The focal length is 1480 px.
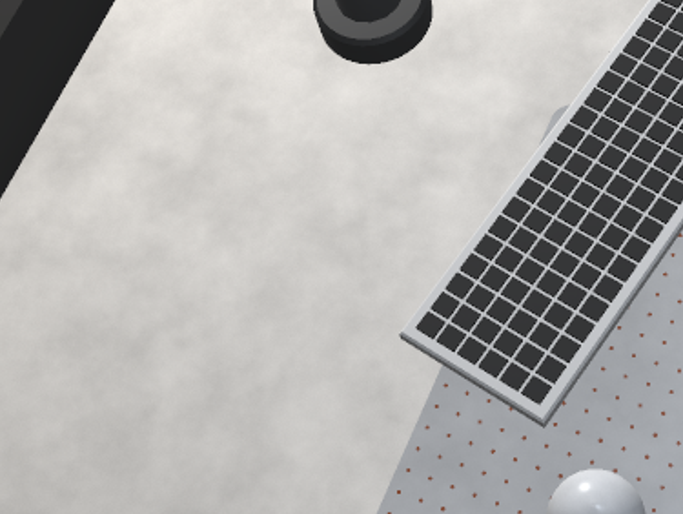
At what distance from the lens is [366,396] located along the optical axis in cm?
110.7

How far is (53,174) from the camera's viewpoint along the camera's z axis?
1250 mm

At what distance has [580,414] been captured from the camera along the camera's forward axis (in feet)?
3.505

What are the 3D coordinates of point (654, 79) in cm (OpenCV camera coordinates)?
(24.8, -14.0, 116.2)

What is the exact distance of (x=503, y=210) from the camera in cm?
113.4

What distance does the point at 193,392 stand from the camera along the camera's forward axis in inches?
44.75

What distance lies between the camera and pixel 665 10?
1.184 metres

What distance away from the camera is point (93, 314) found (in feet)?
3.884

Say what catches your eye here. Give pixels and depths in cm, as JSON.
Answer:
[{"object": "keyboard", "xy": [621, 175], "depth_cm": 113.0}]

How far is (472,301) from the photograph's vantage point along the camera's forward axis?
43.52 inches
